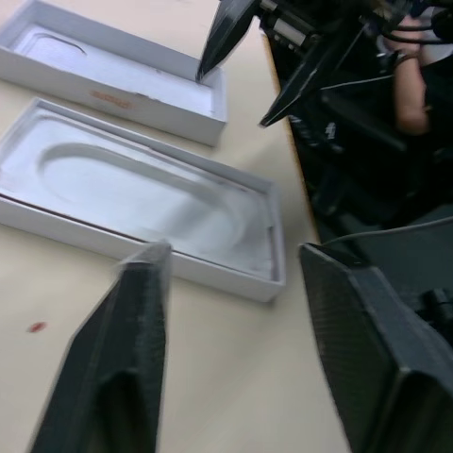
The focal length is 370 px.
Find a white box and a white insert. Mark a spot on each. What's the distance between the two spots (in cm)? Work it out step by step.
White box: pixel (82, 232), depth ~ 19.9 cm
White insert: pixel (129, 185), depth ~ 24.6 cm
Offset in the image plane ~ 3.5 cm
Depth offset = 24.6 - 19.9 = 4.7 cm
Straight-line distance = sqrt(offset in the image plane**2 + depth offset**2) = sqrt(3.5**2 + 4.7**2) = 5.9 cm
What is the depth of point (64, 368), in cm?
6.4
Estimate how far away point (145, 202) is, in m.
0.242
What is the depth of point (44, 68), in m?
0.269
